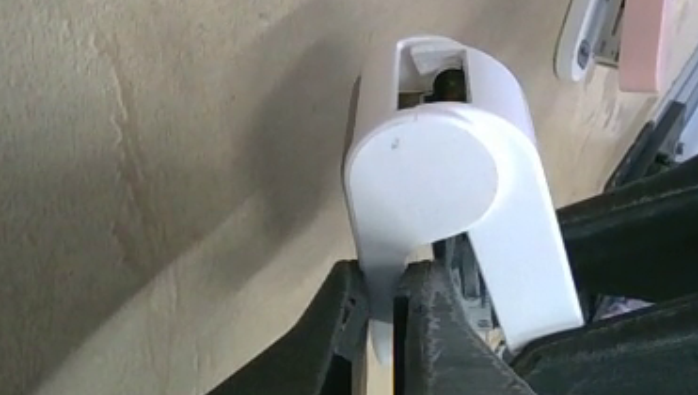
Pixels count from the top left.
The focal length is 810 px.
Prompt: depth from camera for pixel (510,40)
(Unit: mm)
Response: About 266 mm.

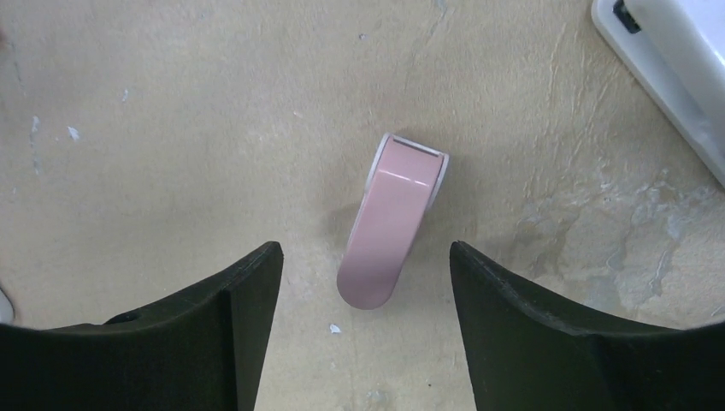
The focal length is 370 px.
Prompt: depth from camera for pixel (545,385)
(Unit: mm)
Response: About 71 mm.

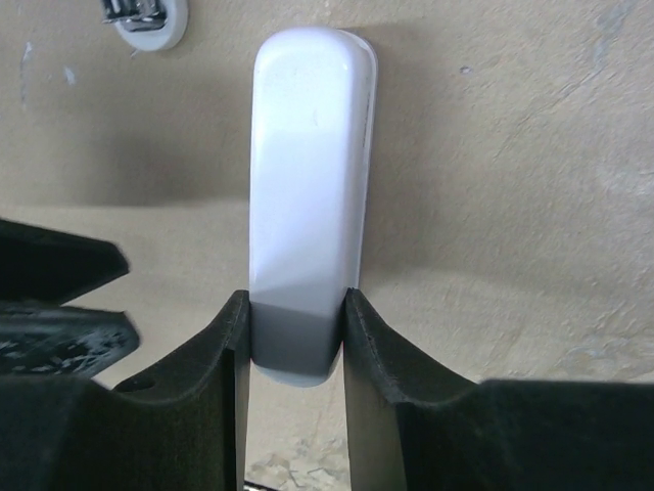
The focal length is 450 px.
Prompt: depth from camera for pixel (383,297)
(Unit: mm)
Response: About 175 mm.

